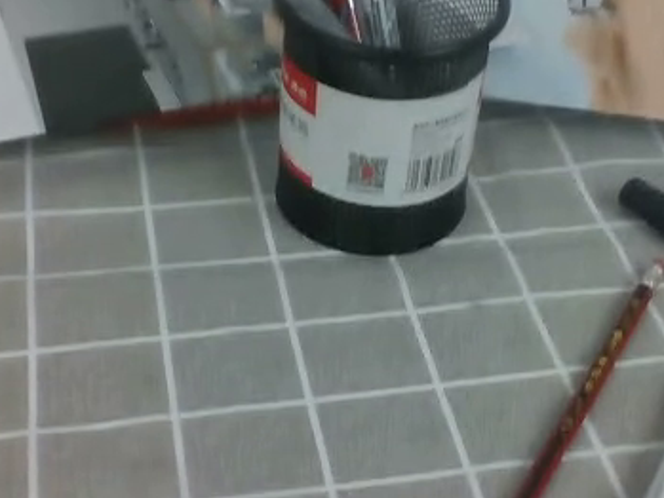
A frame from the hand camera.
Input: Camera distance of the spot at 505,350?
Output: approximately 45 cm
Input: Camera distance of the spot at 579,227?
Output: approximately 51 cm
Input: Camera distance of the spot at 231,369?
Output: approximately 43 cm
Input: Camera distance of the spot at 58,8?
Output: approximately 58 cm
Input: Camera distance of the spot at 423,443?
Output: approximately 41 cm
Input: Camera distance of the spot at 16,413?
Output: approximately 41 cm
